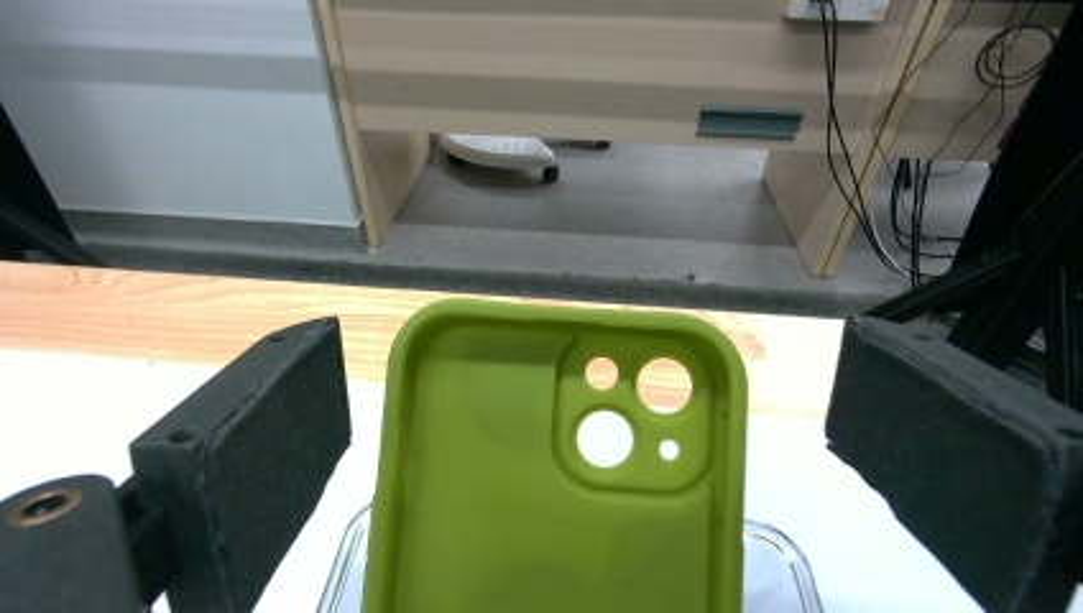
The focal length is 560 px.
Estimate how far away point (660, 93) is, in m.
1.166
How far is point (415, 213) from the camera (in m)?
1.663
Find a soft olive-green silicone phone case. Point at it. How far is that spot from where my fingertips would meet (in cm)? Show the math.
Where the fingertips would meet: pixel (583, 348), depth ≈ 11.2 cm
Soft olive-green silicone phone case: pixel (517, 529), depth ≈ 12.0 cm
Forward = object depth - fingertip depth = 12.0 - 11.2 = 0.8 cm
Right of the fingertips ≈ -1.4 cm
Down from the fingertips ≈ 4.0 cm
Distance = sqrt(forward^2 + right^2 + down^2) = sqrt(0.8^2 + (-1.4)^2 + 4.0^2) = 4.3 cm
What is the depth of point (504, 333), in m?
0.125
